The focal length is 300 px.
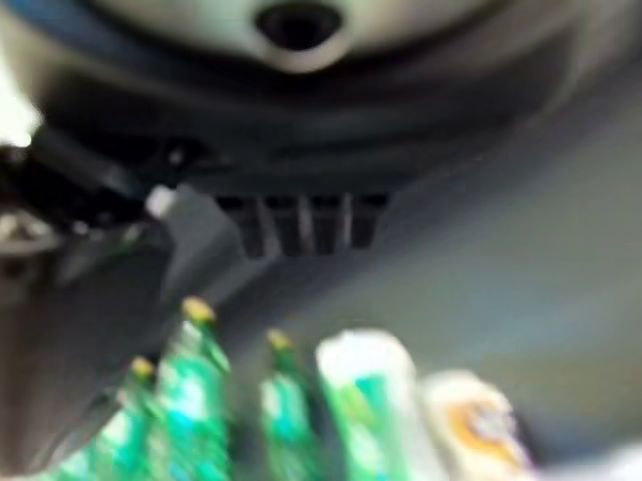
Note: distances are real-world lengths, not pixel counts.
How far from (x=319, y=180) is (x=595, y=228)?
1.105 ft

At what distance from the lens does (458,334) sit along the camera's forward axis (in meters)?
0.31

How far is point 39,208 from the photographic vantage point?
7.7cm

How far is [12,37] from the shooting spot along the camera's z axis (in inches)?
1.53

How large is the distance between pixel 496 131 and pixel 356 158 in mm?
26

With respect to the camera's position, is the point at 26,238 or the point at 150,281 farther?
the point at 150,281

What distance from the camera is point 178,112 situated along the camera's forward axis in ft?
0.16

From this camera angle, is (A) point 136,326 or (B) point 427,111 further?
(A) point 136,326

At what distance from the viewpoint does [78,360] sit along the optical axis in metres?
0.13

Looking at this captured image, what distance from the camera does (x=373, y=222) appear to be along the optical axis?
116 millimetres

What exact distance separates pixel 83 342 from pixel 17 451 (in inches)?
2.25

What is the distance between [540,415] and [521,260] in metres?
0.14

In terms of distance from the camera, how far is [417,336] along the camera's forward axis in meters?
0.34

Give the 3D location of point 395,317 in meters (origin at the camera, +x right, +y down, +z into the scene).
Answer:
(0.089, 0.077, 0.353)

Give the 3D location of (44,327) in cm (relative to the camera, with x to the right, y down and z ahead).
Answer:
(-9.3, 2.6, 10.2)

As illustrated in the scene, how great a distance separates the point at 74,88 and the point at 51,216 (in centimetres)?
4.8

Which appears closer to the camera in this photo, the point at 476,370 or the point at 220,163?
the point at 220,163

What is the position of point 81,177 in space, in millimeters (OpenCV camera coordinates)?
(-59, -19, 76)

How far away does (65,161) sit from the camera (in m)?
0.07

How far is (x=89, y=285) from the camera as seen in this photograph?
0.339ft

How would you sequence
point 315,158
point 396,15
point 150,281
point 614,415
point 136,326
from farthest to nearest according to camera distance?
point 614,415 > point 136,326 > point 150,281 > point 315,158 > point 396,15

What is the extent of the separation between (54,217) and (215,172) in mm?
50

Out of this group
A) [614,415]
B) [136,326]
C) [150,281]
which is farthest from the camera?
[614,415]
